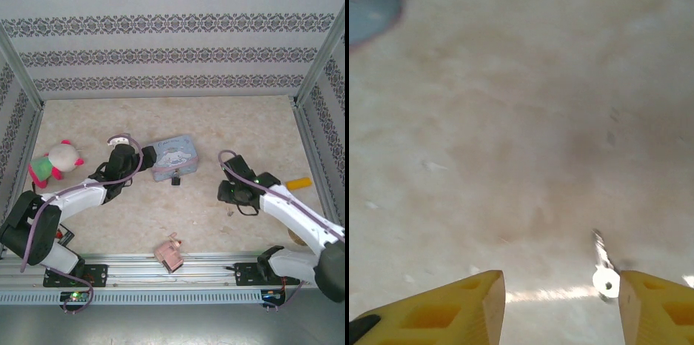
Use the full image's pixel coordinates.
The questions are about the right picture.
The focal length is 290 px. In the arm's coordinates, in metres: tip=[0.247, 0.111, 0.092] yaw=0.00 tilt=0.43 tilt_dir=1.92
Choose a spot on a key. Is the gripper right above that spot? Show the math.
Key: pixel (601, 259)
Where the gripper would land: (582, 226)
Gap right in the picture ~ 0.012 m
Gap up in the picture ~ -0.021 m
Picture right, in the arm's axes = (cos(yaw), sin(yaw)) = (cos(0.00), sin(0.00)) = (1.000, 0.000)
Picture up, in the arm's axes = (-sin(yaw), cos(yaw)) = (0.000, 1.000)
Move = gap right * picture right + gap up * picture up = 0.012 * (1.000, 0.000) + (-0.021) * (0.000, 1.000) = (0.012, -0.021) m
Goal = tip + move = (0.247, 0.111) + (0.012, -0.021) = (0.259, 0.090) m
Length of the move = sqrt(0.012**2 + (-0.021)**2) = 0.024 m
Lined up (within 0.02 m)? 0.024 >= 0.02, so no
